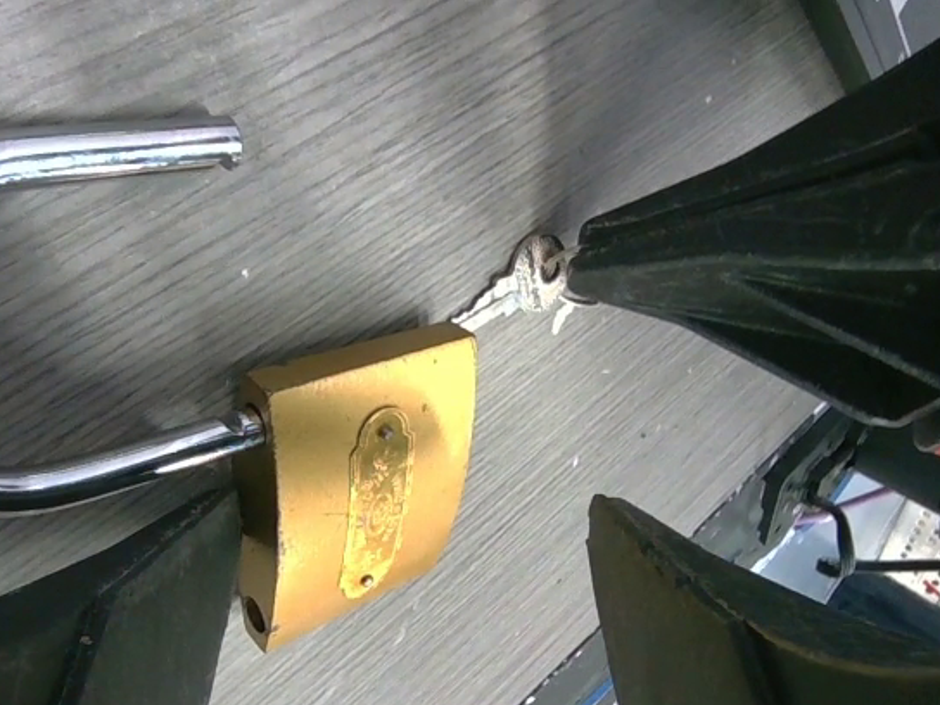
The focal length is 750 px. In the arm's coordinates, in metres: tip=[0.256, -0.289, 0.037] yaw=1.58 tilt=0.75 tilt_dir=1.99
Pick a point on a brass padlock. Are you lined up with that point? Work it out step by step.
Brass padlock: pixel (349, 482)
Spot straight below the gripper: (388, 488)
Offset right in the picture ≈ -0.009 m
Offset up in the picture ≈ 0.006 m
Picture right, in the arm's axes = (cos(yaw), sin(yaw)) = (cos(1.58), sin(1.58)) = (-0.009, 1.000)
Picture up, in the arm's axes = (-sin(yaw), cos(yaw)) = (-1.000, -0.009)
Move = offset right × picture right + offset up × picture up = -0.009 × (-0.009, 1.000) + 0.006 × (-1.000, -0.009) = (-0.006, -0.009) m
New position = tip + move = (0.256, -0.289) + (-0.006, -0.009) = (0.250, -0.298) m
Distance to move = √((-0.006)² + (-0.009)²) = 0.011 m
Lined up (within 0.02 m)? 0.011 < 0.02, so yes
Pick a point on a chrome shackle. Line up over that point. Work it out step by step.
Chrome shackle: pixel (18, 159)
Spot straight below the gripper: (388, 488)
Offset right in the picture ≈ -0.048 m
Offset up in the picture ≈ 0.072 m
Picture right, in the arm's axes = (cos(yaw), sin(yaw)) = (cos(1.58), sin(1.58)) = (-0.009, 1.000)
Picture up, in the arm's axes = (-sin(yaw), cos(yaw)) = (-1.000, -0.009)
Move = offset right × picture right + offset up × picture up = -0.048 × (-0.009, 1.000) + 0.072 × (-1.000, -0.009) = (-0.072, -0.049) m
New position = tip + move = (0.256, -0.289) + (-0.072, -0.049) = (0.184, -0.338) m
Distance to move = √((-0.072)² + (-0.049)²) = 0.087 m
Lined up before the move (within 0.02 m)? 0.087 ≥ 0.02, so no
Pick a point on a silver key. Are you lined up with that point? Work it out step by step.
Silver key: pixel (527, 289)
Spot straight below the gripper: (388, 488)
Offset right in the picture ≈ 0.056 m
Offset up in the picture ≈ 0.022 m
Picture right, in the arm's axes = (cos(yaw), sin(yaw)) = (cos(1.58), sin(1.58)) = (-0.009, 1.000)
Picture up, in the arm's axes = (-sin(yaw), cos(yaw)) = (-1.000, -0.009)
Move = offset right × picture right + offset up × picture up = 0.056 × (-0.009, 1.000) + 0.022 × (-1.000, -0.009) = (-0.023, 0.056) m
New position = tip + move = (0.256, -0.289) + (-0.023, 0.056) = (0.233, -0.233) m
Distance to move = √((-0.023)² + 0.056²) = 0.061 m
Lined up (within 0.02 m)? 0.061 ≥ 0.02, so no
